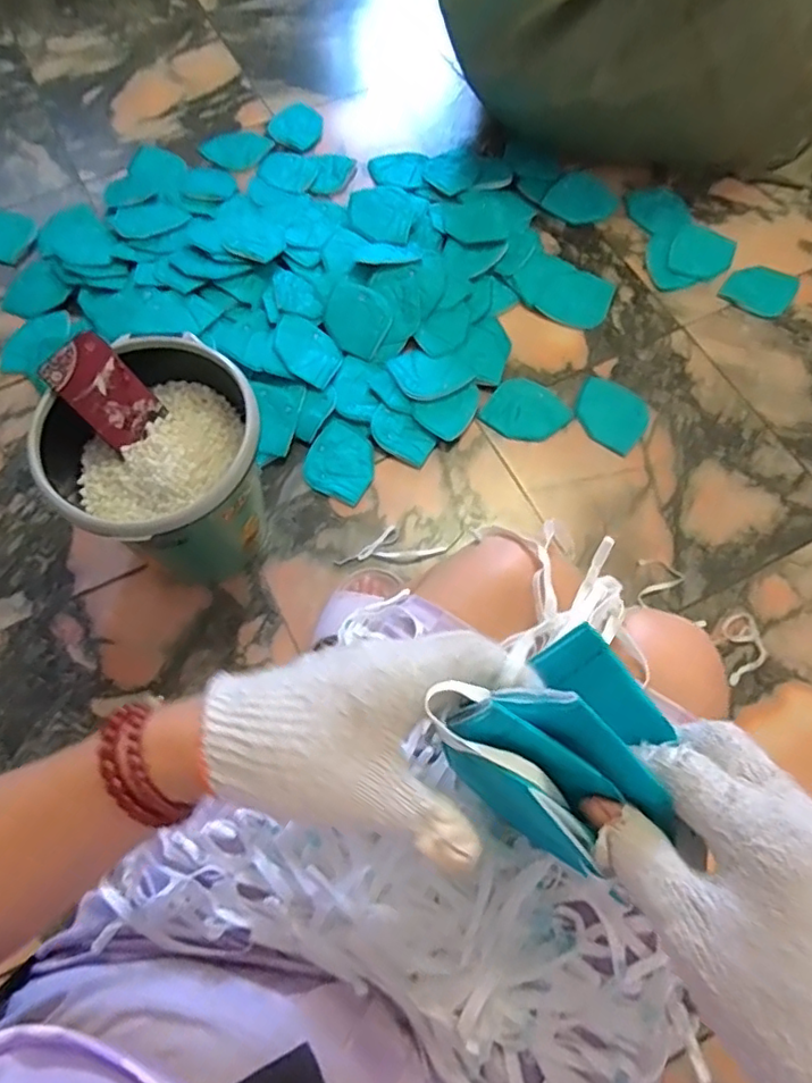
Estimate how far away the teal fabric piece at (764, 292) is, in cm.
112.0
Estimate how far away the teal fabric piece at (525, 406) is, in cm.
102.9
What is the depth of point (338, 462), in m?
0.984
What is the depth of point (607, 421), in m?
1.018
